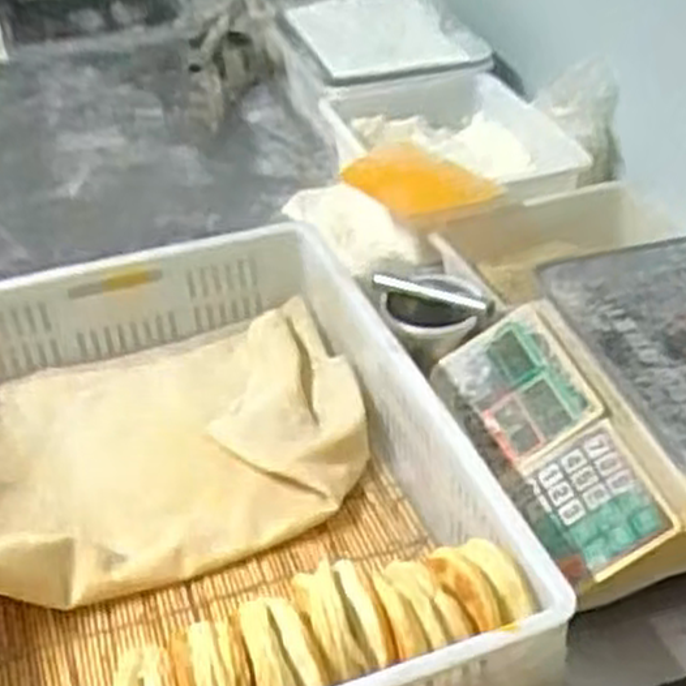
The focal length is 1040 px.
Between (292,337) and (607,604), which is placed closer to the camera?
(607,604)

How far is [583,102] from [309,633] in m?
1.269

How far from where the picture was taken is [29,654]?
81.9 centimetres

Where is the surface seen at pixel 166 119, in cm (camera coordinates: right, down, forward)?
(-37.2, -47.1, 233.9)

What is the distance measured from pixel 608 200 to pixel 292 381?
1.956 ft

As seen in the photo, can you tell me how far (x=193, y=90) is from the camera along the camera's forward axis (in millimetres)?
2372

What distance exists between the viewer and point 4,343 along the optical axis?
119.6 cm

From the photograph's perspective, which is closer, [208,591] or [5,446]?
[208,591]

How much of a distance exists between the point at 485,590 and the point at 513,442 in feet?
0.853

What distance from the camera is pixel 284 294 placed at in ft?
3.940

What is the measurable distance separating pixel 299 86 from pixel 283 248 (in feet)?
3.264

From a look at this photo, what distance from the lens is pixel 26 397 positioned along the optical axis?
1105 mm

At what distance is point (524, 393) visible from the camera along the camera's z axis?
0.983 m

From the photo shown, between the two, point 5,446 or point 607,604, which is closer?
point 607,604

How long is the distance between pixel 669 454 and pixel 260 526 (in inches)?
13.99

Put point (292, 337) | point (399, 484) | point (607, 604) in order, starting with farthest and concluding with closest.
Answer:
point (292, 337) > point (399, 484) > point (607, 604)

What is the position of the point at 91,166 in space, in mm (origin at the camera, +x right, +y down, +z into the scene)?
(-458, -320, 2026)

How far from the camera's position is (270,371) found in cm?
113.0

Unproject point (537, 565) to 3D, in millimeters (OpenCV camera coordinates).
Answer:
(136, 156, 708)

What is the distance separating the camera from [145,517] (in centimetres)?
95.2

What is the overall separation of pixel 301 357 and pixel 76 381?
9.50 inches

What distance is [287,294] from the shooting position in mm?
1197

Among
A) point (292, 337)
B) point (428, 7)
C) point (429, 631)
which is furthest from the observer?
point (428, 7)
